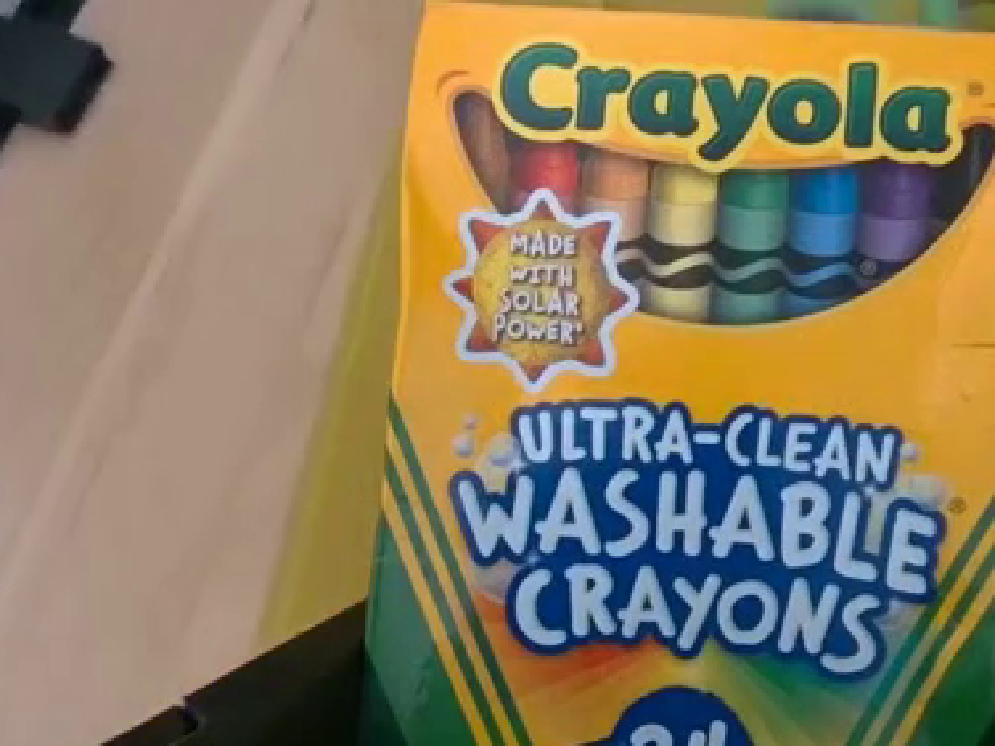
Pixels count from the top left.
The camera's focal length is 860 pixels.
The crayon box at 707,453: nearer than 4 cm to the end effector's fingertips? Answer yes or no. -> Yes
